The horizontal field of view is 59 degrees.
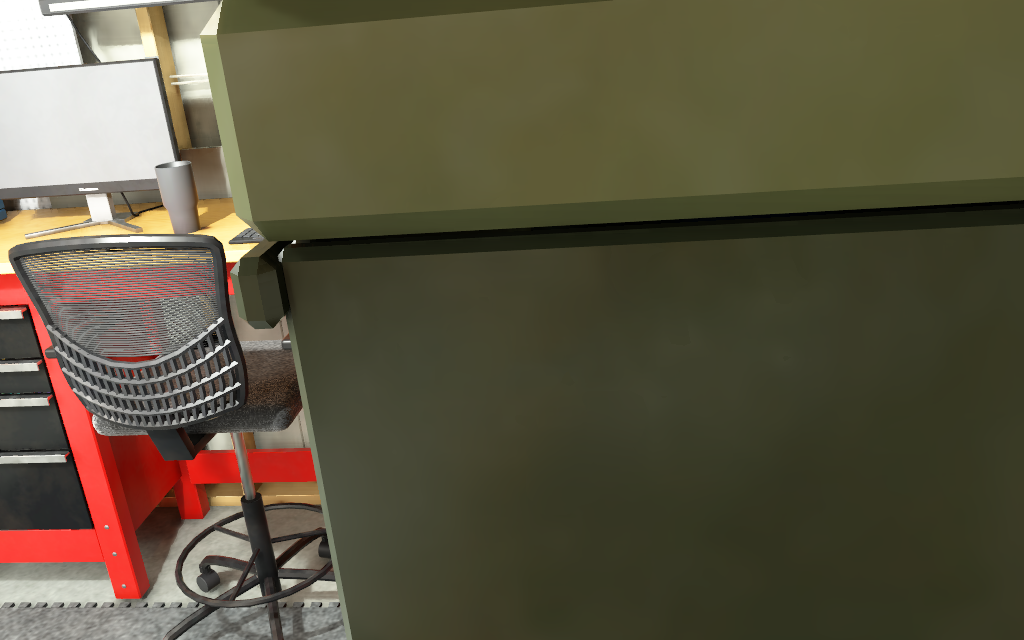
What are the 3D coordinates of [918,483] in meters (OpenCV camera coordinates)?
(0.087, 0.035, 0.193)

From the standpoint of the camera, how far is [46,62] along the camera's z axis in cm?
254.6

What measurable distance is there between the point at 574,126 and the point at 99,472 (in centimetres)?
258.8

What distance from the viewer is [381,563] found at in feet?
0.706

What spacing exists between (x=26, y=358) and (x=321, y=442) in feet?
8.109

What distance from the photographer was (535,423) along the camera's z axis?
19.7cm

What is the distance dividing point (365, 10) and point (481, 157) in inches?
1.34

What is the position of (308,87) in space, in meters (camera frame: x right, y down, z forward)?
(-0.038, -0.044, 0.170)

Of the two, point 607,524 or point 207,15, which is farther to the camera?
point 207,15

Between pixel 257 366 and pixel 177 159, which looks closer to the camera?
pixel 257 366

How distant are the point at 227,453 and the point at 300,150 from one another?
9.383ft

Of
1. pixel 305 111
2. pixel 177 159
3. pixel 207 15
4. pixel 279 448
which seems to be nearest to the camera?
pixel 305 111

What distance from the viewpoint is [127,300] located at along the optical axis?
1749 millimetres

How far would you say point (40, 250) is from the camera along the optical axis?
1.717m

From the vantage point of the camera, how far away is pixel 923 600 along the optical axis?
20.3 centimetres

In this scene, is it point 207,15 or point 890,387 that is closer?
point 890,387

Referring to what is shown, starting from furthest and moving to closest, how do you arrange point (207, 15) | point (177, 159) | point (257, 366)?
point (207, 15), point (177, 159), point (257, 366)

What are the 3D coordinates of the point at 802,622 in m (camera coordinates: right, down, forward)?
(0.067, 0.070, 0.209)

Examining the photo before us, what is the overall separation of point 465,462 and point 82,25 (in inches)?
112.04

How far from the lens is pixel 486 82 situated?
16.6 cm

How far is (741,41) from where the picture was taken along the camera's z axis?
159 mm

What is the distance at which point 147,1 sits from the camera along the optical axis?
2237mm

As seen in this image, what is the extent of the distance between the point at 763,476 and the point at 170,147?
2.368 metres
